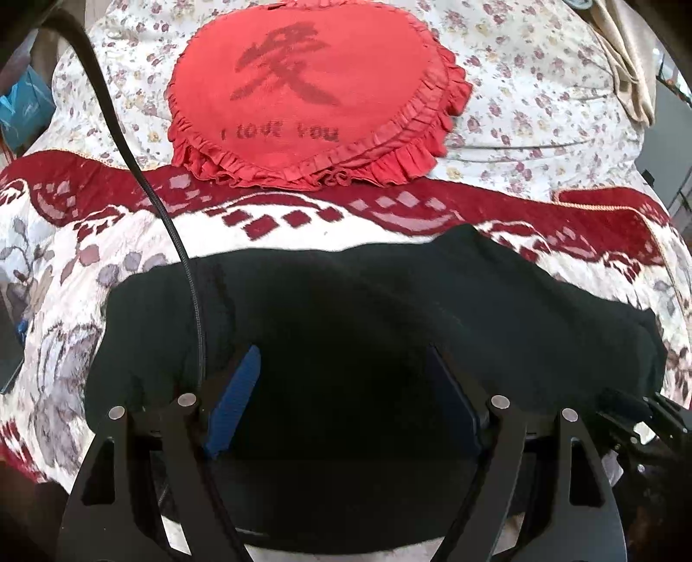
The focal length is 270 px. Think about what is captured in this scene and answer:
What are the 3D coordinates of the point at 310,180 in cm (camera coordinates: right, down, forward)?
(-3.5, -11.2, 27.3)

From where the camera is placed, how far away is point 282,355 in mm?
120

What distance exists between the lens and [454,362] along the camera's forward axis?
3.76 inches

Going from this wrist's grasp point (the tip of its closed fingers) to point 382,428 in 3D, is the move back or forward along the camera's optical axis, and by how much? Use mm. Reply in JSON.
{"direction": "back", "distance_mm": 24}

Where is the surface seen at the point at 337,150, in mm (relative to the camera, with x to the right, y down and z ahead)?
(-5, -147, 269)

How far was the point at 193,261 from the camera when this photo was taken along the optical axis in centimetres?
14.7

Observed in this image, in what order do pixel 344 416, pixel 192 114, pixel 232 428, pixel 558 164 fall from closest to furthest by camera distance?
1. pixel 232 428
2. pixel 344 416
3. pixel 192 114
4. pixel 558 164

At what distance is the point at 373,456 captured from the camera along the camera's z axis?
9.9cm

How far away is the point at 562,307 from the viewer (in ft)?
0.563

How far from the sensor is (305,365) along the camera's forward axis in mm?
119

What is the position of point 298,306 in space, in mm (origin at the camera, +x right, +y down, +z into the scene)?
(-23, 12, 137)

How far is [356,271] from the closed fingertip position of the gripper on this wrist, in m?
0.056

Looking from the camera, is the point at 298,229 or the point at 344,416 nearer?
the point at 344,416

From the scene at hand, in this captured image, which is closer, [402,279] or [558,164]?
[402,279]

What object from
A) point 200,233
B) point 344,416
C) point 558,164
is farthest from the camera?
point 558,164

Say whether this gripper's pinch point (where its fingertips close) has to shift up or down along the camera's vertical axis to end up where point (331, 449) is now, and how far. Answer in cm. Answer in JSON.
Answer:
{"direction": "down", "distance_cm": 3.7}

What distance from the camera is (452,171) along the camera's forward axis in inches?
15.45

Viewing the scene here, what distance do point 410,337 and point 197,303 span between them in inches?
4.52

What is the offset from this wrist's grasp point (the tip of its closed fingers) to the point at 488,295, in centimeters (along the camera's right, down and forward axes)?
(10.7, -2.6, 4.4)

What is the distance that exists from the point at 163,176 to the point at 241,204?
156 mm

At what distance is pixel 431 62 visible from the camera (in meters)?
0.240

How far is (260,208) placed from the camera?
0.780 ft

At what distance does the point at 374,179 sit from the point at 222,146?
18.4 centimetres

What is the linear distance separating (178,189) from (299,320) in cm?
23.8

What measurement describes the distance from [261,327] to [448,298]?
0.118 m

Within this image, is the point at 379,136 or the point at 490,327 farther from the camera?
the point at 379,136

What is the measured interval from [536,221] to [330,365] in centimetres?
34.4
